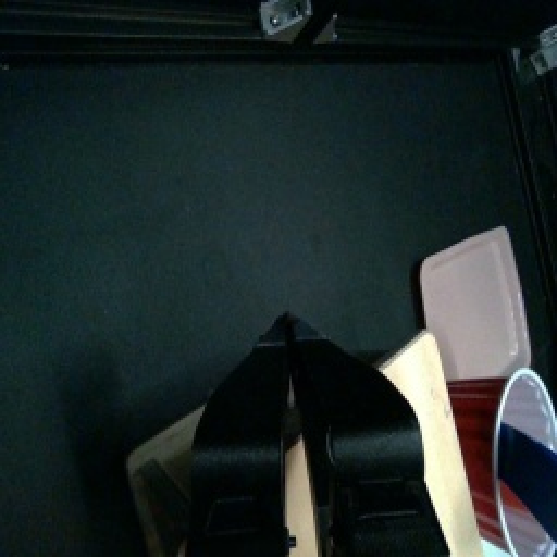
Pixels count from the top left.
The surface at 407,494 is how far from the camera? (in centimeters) 7.1 centimeters
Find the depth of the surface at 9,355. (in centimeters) 18.8 centimeters
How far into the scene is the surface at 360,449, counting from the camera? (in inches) 2.8 inches
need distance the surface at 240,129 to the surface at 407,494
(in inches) 9.5 inches
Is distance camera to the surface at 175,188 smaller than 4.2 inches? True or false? false
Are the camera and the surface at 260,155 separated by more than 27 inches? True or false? false
